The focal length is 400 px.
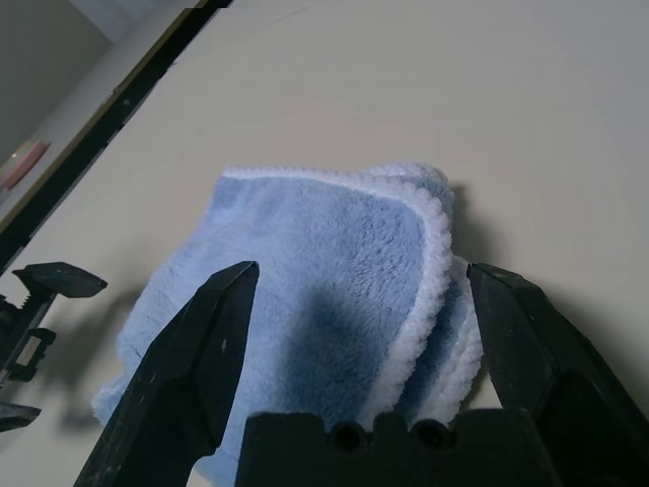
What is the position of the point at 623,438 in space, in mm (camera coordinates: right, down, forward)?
(49, 31, 64)

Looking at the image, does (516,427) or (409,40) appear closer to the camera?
(516,427)

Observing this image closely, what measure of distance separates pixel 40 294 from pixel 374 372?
0.247 metres

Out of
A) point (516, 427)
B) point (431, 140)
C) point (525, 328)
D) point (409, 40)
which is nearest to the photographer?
point (516, 427)

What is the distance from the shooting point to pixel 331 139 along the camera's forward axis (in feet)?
0.922

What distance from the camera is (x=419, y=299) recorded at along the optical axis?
13.0 cm

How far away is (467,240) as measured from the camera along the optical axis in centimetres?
16.8

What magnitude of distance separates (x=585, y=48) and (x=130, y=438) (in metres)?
0.242

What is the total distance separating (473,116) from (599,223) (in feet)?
0.309

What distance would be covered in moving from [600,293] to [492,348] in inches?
2.07

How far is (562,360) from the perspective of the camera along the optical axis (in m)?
0.076

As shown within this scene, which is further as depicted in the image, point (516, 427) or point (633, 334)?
point (633, 334)

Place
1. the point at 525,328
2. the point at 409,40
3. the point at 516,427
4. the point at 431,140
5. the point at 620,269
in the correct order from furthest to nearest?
the point at 409,40, the point at 431,140, the point at 620,269, the point at 525,328, the point at 516,427

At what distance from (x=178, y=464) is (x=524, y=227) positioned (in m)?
0.143

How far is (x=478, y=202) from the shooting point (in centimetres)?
17.7

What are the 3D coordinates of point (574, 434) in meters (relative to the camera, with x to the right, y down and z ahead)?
(0.048, 0.036, 0.074)

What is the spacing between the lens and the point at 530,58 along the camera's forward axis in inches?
8.30

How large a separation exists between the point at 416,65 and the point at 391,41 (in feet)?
0.191

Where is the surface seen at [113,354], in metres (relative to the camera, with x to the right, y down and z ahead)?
(-0.147, 0.079, 0.283)

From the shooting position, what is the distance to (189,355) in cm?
7.9

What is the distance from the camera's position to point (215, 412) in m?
0.086

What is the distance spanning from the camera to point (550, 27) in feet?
0.711

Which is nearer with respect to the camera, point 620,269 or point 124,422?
point 124,422
